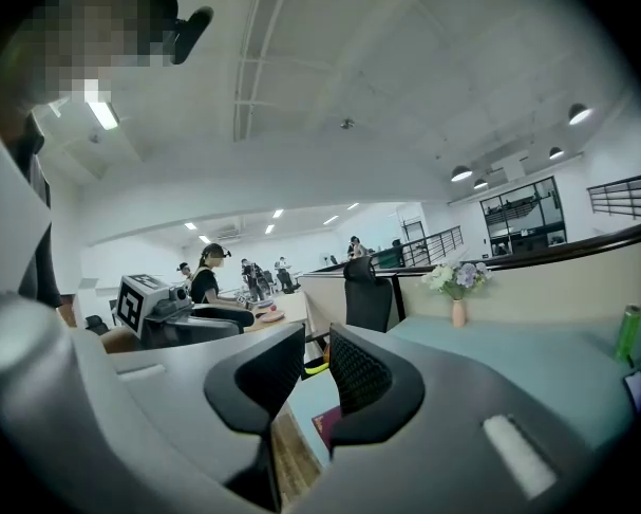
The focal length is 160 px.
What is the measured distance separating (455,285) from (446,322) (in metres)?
0.24

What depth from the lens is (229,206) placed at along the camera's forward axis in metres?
1.96

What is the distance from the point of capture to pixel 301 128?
2174mm

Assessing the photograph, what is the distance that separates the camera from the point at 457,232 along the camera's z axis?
5230 millimetres

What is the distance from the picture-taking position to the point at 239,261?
5004mm

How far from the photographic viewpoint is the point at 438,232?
15.539ft

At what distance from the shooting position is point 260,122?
1.83m

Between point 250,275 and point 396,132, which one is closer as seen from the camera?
point 396,132

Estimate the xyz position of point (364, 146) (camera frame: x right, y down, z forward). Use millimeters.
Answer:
(959, -2317, 2844)

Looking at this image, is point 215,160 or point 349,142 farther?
point 349,142

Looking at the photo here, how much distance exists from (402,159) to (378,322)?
417.2 cm

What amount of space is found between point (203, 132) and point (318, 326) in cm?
325.2

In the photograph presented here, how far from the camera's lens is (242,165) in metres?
2.02

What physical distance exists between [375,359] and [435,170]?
5867 mm

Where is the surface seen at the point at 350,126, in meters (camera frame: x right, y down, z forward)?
(0.425, -1.791, 1.767)

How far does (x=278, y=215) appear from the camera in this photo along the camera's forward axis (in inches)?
198.31

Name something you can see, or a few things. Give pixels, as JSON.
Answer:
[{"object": "maroon book", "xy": [325, 421]}]

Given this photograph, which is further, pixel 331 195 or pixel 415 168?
pixel 415 168
